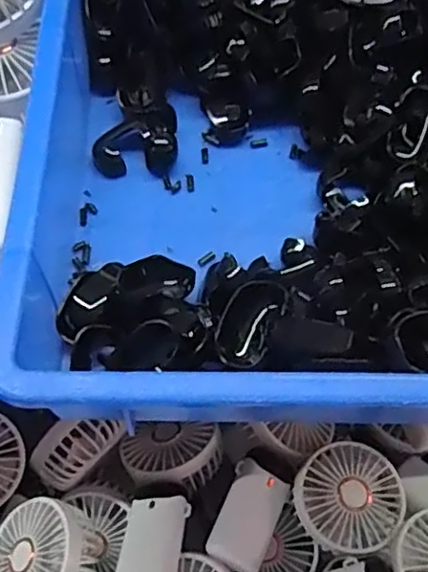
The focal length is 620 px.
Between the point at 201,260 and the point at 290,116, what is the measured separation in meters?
0.120

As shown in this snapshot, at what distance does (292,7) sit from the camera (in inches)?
16.04

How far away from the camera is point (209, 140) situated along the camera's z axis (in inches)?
16.37

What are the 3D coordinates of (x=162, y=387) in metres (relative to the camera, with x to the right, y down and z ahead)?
(-0.021, 0.043, 0.255)

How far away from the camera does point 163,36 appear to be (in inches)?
16.23

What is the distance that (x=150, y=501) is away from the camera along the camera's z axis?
47.9cm

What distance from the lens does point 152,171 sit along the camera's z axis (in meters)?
0.400

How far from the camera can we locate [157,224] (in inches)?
15.15

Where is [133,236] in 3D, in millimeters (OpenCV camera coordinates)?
(-48, -28, 379)

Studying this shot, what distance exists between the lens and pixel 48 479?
51.0cm

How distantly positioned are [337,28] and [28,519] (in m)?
0.407

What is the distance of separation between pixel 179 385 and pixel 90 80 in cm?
25.3

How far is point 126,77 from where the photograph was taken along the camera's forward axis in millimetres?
423

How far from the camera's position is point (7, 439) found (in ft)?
1.627

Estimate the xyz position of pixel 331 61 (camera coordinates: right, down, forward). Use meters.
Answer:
(0.077, -0.144, 0.419)

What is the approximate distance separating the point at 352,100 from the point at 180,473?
1.009ft
